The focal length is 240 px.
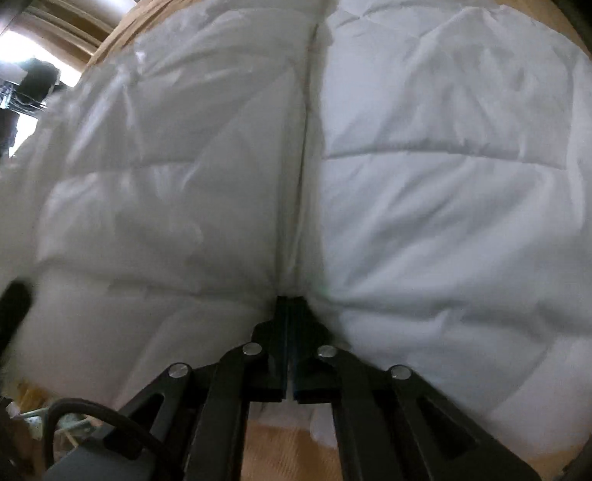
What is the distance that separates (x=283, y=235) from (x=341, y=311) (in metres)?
0.048

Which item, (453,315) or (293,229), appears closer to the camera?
(453,315)

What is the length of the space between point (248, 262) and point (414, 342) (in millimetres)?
86

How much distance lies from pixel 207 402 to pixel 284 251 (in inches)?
3.25

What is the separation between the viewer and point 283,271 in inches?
4.74

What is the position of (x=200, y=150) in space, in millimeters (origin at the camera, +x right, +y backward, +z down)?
(-52, -114, -49)

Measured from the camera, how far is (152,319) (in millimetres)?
103

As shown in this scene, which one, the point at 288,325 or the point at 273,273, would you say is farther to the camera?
the point at 273,273

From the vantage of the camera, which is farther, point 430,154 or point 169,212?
point 169,212

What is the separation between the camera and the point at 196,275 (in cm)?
11.2

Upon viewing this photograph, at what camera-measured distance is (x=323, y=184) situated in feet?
0.377

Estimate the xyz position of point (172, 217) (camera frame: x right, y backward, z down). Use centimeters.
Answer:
(-6.3, -10.8, -1.2)

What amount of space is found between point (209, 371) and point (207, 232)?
0.067 metres

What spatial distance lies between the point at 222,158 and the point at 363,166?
0.071 m

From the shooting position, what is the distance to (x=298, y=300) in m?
0.111

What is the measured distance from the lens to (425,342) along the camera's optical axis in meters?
0.078

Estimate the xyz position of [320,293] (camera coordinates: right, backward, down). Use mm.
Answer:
(12, -112, 26)

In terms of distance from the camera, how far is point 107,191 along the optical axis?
11.0cm

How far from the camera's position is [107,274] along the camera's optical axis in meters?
0.103

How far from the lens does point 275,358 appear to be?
0.242 ft

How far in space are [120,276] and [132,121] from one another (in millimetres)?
102
